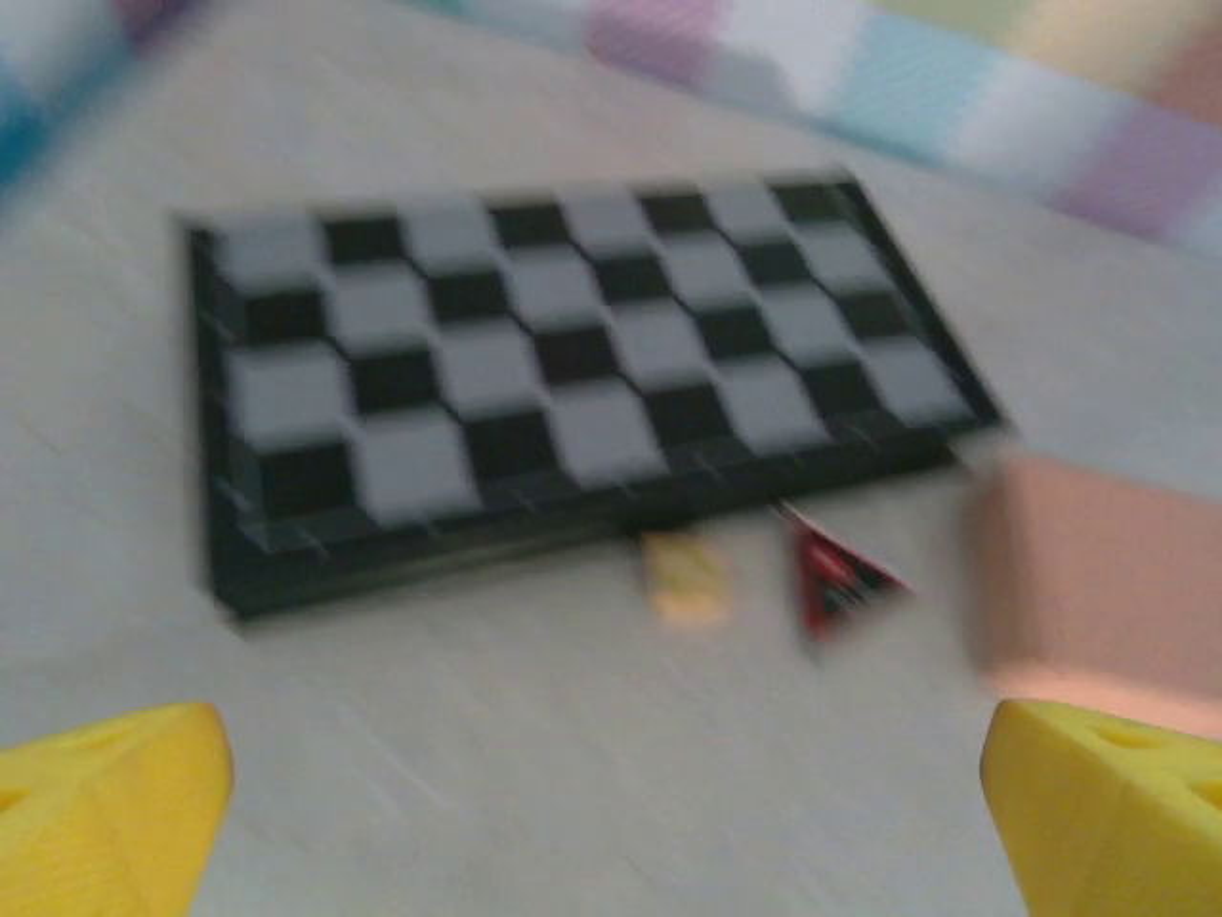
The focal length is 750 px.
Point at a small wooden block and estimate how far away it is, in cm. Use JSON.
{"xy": [690, 583], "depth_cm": 31.9}
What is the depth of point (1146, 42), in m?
0.438
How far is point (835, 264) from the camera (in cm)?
39.3
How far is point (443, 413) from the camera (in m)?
0.308
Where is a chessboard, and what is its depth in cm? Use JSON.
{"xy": [447, 383], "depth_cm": 31.5}
